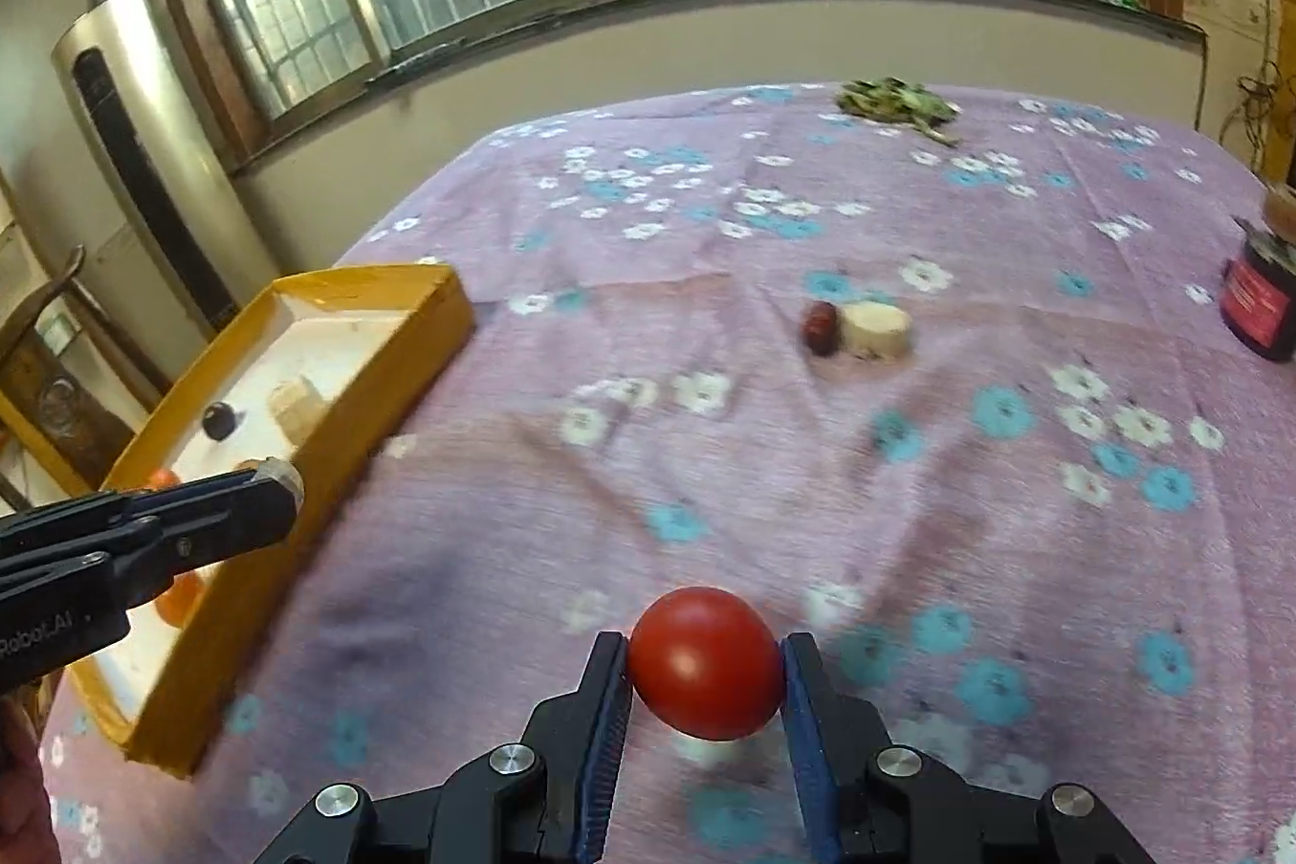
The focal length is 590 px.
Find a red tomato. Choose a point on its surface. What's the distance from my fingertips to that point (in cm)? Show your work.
Where the fingertips would meet: at (702, 659), depth ≈ 12.9 cm
Red tomato: at (704, 659), depth ≈ 10.3 cm
Forward = object depth − fingertip depth = 10.3 − 12.9 = -2.6 cm
Right of the fingertips ≈ 0.0 cm
Down from the fingertips ≈ -0.7 cm
Straight-line distance = √(forward² + right² + down²) = √((-2.6)² + 0.0² + (-0.7)²) = 2.7 cm
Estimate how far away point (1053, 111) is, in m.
0.406
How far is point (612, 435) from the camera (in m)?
0.226
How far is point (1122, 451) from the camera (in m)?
0.185
